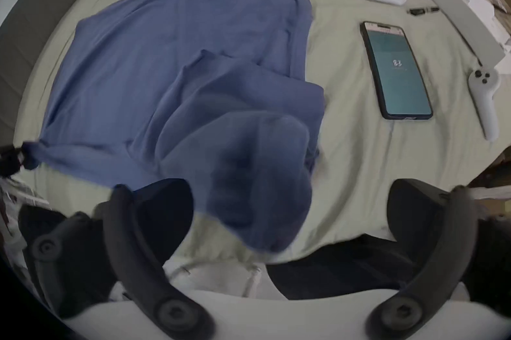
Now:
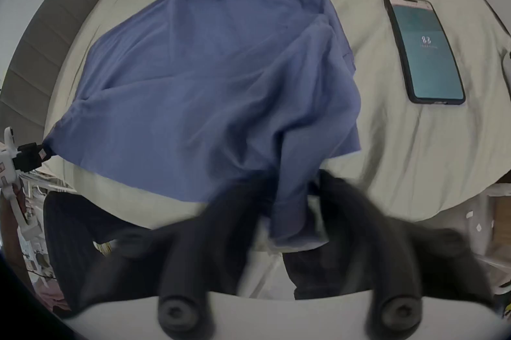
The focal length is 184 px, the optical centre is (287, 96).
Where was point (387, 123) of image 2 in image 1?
[363, 137]
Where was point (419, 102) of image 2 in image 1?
[391, 118]
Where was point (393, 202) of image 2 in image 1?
[372, 209]
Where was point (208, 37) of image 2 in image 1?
[192, 50]
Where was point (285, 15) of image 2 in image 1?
[269, 35]
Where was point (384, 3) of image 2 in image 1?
[360, 29]
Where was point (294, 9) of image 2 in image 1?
[277, 29]
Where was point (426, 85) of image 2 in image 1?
[397, 103]
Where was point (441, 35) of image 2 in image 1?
[411, 58]
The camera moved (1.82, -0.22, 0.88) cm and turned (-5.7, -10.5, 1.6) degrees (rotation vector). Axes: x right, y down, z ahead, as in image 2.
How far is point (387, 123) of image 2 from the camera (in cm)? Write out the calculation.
Match in image 1: (363, 137)
Lens distortion: too large to triangulate
Depth ≈ 15.7 cm
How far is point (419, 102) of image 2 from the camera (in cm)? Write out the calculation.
Match in image 1: (391, 118)
Lens distortion: too large to triangulate
Depth ≈ 15.7 cm
